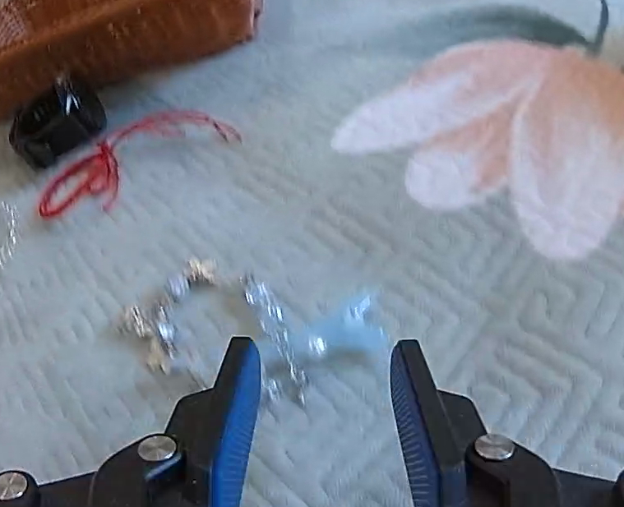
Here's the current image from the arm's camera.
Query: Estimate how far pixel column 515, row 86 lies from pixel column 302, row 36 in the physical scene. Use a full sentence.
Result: The distance of pixel column 302, row 36 from pixel column 515, row 86 is about 145 mm.
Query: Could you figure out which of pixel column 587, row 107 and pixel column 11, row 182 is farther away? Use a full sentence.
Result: Of pixel column 587, row 107 and pixel column 11, row 182, the one sitting further away is pixel column 11, row 182.
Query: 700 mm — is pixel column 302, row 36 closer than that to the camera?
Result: yep
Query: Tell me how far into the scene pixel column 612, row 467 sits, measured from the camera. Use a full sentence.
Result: By my estimate, pixel column 612, row 467 is 124 mm from the camera.
